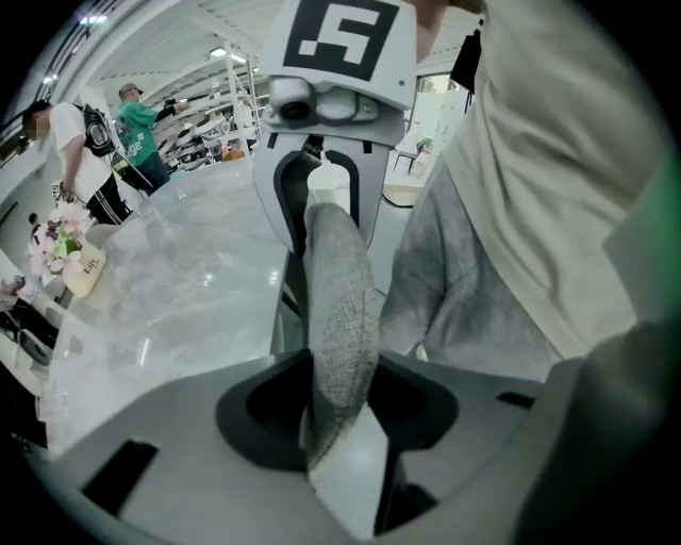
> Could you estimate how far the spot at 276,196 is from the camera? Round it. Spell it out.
fourteen centimetres
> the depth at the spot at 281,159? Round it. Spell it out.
twelve centimetres
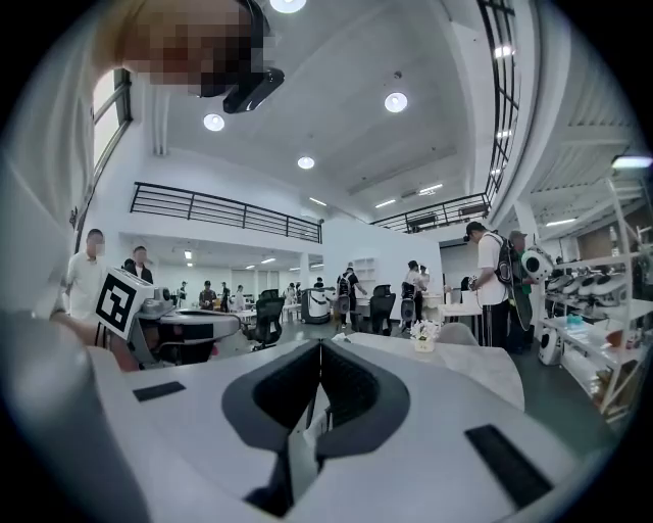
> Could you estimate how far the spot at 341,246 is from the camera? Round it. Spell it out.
five hundred twenty-one centimetres
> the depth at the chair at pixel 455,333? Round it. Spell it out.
one hundred four centimetres
